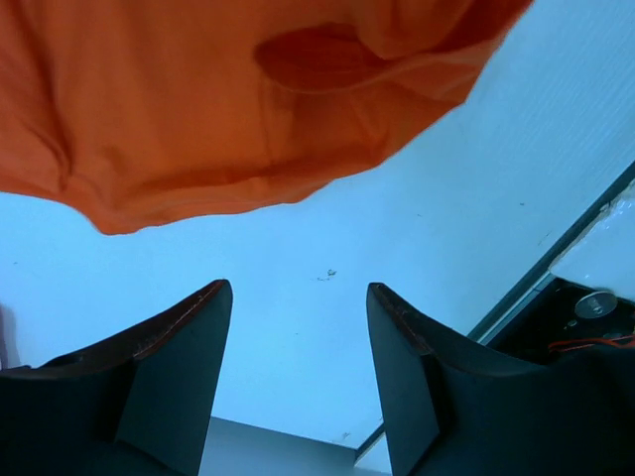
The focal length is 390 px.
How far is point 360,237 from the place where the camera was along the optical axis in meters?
0.288

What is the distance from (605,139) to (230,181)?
0.229m

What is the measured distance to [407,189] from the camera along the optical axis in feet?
0.854

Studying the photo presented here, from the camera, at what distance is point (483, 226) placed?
10.77 inches

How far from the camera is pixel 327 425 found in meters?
0.470

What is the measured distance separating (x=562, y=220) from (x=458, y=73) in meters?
0.134

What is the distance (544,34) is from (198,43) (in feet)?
0.595

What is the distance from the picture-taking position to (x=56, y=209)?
29.3 centimetres

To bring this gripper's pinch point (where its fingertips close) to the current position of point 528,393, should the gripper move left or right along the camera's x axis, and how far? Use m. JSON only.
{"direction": "right", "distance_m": 0.031}

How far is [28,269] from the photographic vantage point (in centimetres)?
33.6

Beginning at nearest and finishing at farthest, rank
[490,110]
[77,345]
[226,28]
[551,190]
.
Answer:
[226,28], [490,110], [551,190], [77,345]

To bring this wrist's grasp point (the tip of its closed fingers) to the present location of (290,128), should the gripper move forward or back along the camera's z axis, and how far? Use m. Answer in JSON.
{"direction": "forward", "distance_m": 0.082}

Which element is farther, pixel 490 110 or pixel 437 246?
pixel 437 246

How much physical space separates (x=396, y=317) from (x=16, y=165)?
27.3 centimetres

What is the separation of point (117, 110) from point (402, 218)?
0.196 m

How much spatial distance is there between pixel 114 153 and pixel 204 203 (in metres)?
0.064

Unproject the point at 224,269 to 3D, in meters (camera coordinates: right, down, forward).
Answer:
(-0.073, 0.021, 0.319)

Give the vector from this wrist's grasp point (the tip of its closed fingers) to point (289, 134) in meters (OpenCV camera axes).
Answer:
(-0.009, -0.083, 0.084)

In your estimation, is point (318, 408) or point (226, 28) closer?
point (226, 28)

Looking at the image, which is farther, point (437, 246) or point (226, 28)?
point (437, 246)

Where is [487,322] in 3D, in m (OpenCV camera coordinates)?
(0.152, 0.069, 0.337)

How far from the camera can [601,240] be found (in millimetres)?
271

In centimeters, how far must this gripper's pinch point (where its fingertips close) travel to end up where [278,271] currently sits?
16.8

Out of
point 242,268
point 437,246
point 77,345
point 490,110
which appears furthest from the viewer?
point 77,345

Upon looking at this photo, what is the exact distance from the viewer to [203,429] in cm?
11.7

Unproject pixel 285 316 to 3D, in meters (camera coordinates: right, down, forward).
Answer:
(-0.025, 0.065, 0.350)

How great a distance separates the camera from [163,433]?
8.5cm
